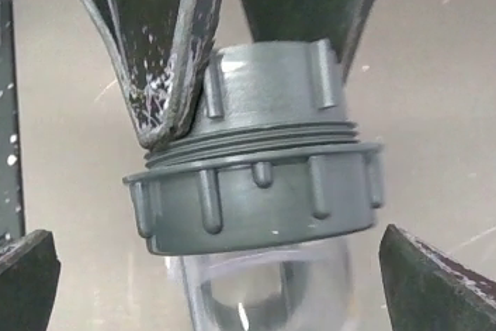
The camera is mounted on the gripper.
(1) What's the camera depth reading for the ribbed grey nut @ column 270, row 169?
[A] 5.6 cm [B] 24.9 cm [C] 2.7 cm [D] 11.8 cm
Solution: [D] 11.8 cm
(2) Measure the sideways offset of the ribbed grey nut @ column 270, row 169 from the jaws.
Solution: 1.1 cm right
